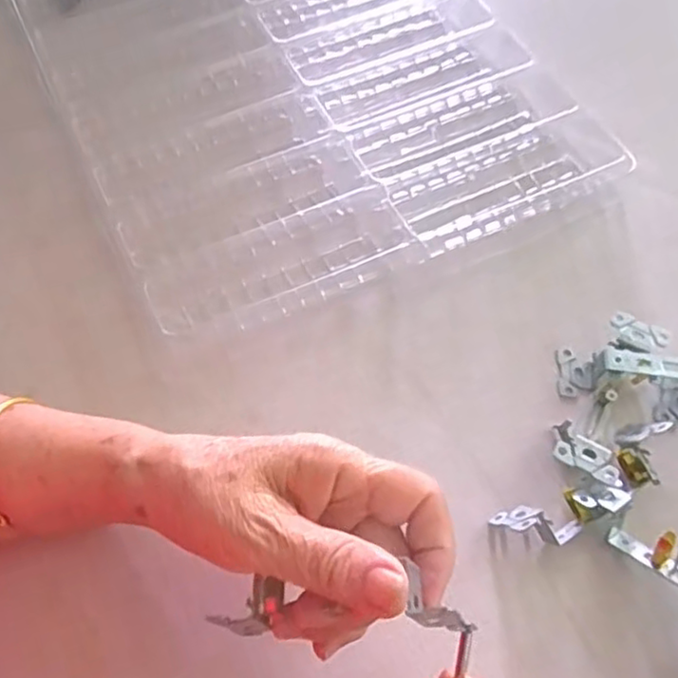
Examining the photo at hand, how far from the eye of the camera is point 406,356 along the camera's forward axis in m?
0.41

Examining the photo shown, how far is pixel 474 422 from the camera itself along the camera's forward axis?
0.39 metres

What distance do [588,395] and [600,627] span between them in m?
0.13

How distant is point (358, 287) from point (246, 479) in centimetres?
19.7

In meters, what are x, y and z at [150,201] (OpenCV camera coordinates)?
(-0.132, -0.095, 0.445)

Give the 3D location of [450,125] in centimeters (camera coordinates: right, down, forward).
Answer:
(8.1, -15.9, 50.2)

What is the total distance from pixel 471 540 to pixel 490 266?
18.4cm

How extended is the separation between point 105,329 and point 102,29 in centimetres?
27.7

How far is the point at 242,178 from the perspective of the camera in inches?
17.94

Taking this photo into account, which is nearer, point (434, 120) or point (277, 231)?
point (277, 231)

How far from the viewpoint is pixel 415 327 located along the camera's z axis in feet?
1.38

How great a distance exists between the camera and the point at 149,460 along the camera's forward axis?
28.2 centimetres

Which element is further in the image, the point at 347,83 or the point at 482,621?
the point at 347,83

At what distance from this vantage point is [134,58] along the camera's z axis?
53.4cm

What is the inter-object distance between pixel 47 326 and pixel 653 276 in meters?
0.40

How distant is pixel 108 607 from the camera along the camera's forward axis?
31.6cm

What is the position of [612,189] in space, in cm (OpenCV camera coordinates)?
(18.9, -10.5, 48.4)

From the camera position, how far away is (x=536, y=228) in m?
0.47

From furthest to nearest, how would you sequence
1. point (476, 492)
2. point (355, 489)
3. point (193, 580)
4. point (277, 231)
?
1. point (277, 231)
2. point (476, 492)
3. point (193, 580)
4. point (355, 489)

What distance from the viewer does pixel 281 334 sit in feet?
1.34

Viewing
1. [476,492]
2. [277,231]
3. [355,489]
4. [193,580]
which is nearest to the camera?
[355,489]

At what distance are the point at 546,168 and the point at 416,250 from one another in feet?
0.41

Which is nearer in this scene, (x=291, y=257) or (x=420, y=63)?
(x=291, y=257)
